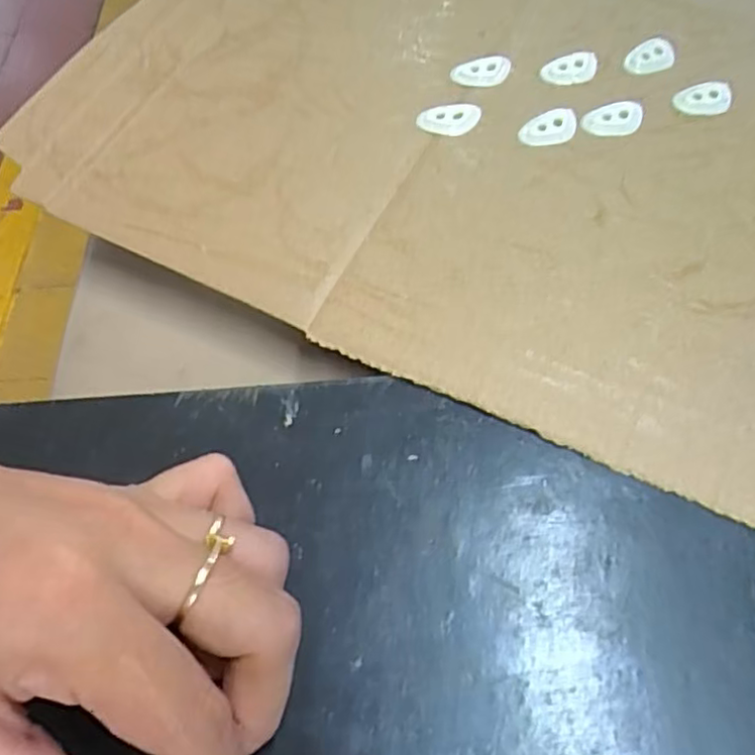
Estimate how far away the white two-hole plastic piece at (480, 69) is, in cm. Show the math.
Opposite edges: (449, 77), (511, 67)
Real size ~ 2.7 cm
Size in pixels = sqrt((511 - 449)**2 + (77 - 67)**2) = 63 px
Focal length ~ 660 px
Depth = focal length * real size / size in pixels = 660 * 2.7 / 63 = 28.3 cm
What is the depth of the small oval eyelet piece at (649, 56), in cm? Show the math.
Opposite edges: (623, 63), (674, 51)
Real size ~ 2.3 cm
Size in pixels = sqrt((674 - 623)**2 + (63 - 51)**2) = 52 px
Depth = focal length * real size / size in pixels = 660 * 2.3 / 52 = 29.2 cm
